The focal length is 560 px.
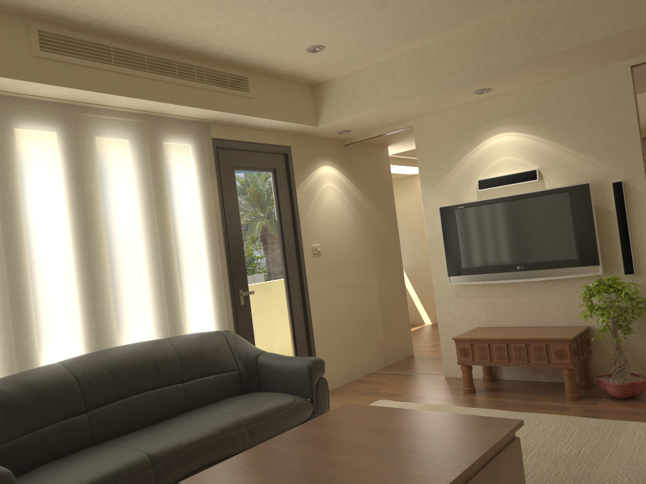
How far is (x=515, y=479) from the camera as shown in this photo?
8.27 feet

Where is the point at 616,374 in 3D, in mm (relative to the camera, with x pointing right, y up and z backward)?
(2246, -1013, -4288)

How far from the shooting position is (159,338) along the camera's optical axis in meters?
4.15

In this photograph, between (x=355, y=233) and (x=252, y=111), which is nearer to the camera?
(x=252, y=111)

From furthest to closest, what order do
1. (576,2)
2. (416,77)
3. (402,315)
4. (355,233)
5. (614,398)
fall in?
1. (402,315)
2. (355,233)
3. (416,77)
4. (614,398)
5. (576,2)

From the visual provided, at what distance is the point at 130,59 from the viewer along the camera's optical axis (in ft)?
13.3

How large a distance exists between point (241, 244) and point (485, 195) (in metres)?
2.30

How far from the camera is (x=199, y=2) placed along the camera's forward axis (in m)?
3.45

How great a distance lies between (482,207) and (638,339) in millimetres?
1659

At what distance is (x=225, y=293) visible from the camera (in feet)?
15.4

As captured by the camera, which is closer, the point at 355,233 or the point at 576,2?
the point at 576,2

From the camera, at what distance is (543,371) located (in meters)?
4.98

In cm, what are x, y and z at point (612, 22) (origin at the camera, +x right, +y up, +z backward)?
(195, 148, -377)

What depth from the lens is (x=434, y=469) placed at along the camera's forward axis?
2.18m

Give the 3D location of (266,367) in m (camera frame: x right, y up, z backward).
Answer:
(-0.42, -0.92, -4.13)

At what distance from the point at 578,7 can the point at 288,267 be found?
3188mm

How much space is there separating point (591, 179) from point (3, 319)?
445cm

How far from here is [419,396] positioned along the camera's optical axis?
196 inches

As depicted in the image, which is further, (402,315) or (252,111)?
(402,315)

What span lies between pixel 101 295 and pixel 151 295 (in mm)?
391

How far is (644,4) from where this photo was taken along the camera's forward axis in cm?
365

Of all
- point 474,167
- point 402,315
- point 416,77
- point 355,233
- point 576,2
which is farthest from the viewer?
point 402,315

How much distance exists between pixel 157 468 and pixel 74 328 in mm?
1269
